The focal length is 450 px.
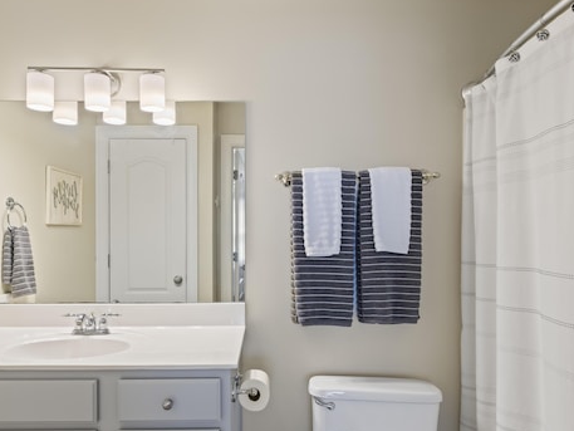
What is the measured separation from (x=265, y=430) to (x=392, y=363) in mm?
625

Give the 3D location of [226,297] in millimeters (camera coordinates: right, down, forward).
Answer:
(-262, 355, 1930)

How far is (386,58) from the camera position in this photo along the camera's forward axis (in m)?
2.02

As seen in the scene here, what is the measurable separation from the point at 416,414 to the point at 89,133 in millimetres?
1760

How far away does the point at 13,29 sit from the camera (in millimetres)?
1947

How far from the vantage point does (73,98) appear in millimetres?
1948

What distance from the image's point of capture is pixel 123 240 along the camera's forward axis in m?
1.91

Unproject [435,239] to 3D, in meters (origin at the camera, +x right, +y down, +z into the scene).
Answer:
(0.64, 0.11, 2.00)

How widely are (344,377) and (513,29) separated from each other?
1.66 meters

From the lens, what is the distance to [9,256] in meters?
1.90

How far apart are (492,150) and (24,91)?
1.94 metres

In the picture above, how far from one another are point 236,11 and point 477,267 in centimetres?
145

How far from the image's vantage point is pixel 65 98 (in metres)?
1.95

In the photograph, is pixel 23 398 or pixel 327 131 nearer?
pixel 23 398

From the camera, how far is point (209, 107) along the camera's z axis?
1.97 meters

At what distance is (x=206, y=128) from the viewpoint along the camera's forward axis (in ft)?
6.45

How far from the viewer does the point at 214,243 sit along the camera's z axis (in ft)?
6.34

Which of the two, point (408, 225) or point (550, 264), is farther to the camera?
point (408, 225)

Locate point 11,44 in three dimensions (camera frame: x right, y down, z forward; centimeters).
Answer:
(-119, -73, 194)

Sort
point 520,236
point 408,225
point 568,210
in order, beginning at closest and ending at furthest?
point 568,210 → point 520,236 → point 408,225

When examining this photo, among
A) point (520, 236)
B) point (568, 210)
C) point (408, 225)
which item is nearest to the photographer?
point (568, 210)

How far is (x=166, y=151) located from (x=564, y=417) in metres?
1.67

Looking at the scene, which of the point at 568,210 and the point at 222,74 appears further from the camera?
the point at 222,74
